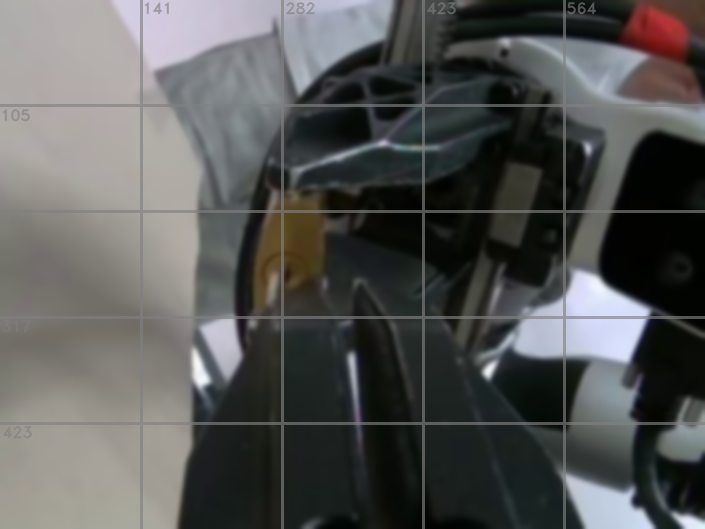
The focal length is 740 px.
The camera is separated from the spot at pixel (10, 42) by 13.1 inches.
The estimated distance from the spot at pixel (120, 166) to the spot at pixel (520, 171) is 12.2 inches.
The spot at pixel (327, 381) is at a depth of 2.8 inches.
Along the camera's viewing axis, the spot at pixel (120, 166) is 16.7 inches out.
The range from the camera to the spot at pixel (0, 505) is 7.2 inches.
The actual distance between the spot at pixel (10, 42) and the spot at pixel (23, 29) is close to 1.3 inches.
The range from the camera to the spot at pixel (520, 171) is 6.7 inches.
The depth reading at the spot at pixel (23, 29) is 14.2 inches.
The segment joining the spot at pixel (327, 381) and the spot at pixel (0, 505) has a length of 5.9 inches.
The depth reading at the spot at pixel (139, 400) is 11.8 inches.
